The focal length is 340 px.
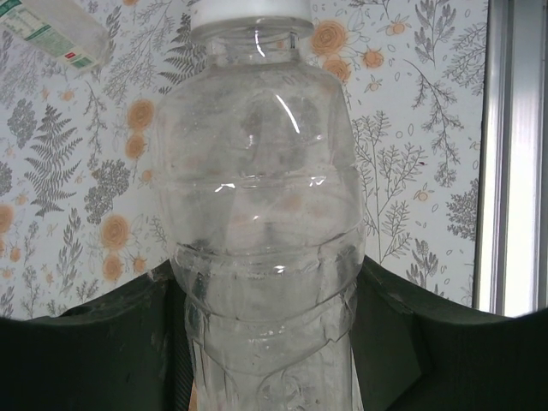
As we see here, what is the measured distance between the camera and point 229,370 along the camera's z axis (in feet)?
0.283

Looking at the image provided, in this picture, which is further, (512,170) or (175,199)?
(512,170)

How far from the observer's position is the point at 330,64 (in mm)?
348

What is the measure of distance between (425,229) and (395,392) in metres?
0.252

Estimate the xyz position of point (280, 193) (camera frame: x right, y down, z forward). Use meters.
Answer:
(0.002, -0.003, 0.074)

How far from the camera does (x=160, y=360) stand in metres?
0.083

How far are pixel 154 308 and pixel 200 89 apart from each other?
0.054m

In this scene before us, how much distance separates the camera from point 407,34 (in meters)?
0.328

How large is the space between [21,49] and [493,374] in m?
0.661

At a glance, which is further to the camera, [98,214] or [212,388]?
[98,214]

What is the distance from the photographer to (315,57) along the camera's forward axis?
0.353 m

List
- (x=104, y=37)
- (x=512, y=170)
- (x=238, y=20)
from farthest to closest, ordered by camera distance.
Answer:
1. (x=104, y=37)
2. (x=512, y=170)
3. (x=238, y=20)

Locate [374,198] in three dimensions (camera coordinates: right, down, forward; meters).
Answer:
(0.098, -0.008, 0.315)

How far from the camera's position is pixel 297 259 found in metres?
0.076

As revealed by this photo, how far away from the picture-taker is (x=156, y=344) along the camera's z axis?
0.260 feet

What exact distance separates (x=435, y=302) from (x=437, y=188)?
0.815ft

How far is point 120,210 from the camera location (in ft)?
1.314

